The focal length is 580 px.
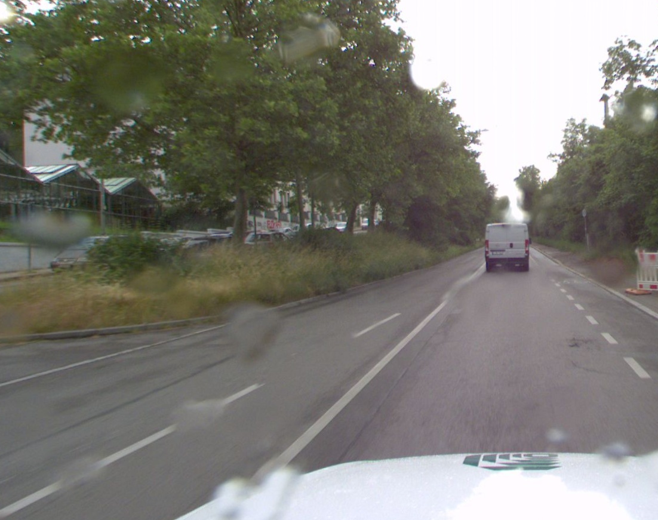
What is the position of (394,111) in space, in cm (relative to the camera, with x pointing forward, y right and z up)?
(2295, 266, 579)

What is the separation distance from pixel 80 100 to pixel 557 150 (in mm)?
29225

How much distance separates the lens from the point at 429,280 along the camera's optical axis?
2129cm

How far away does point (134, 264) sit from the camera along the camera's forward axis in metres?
15.4

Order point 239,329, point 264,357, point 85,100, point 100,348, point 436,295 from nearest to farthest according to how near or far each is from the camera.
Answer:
point 264,357
point 100,348
point 239,329
point 436,295
point 85,100

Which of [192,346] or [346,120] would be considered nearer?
[192,346]

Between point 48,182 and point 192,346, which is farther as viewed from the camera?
point 48,182

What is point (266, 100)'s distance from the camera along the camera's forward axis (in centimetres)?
1569

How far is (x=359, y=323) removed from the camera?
1120cm

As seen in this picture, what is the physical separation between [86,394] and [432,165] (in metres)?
30.7

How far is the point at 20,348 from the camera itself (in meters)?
11.5

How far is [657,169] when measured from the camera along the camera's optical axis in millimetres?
20012

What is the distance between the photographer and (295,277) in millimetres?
16834

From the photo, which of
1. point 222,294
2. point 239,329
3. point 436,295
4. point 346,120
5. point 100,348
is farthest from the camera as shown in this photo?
point 346,120

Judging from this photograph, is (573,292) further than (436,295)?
No

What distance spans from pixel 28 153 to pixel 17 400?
64.6m

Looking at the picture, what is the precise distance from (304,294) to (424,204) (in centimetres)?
3257

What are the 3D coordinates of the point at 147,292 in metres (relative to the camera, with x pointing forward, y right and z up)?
(13.41, -3.40, -0.63)

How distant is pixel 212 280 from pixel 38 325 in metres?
4.77

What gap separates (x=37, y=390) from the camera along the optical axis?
316 inches

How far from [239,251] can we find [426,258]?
18259 millimetres

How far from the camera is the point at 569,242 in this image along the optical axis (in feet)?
147

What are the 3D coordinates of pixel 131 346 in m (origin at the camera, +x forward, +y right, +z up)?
(10.77, -2.94, -1.35)
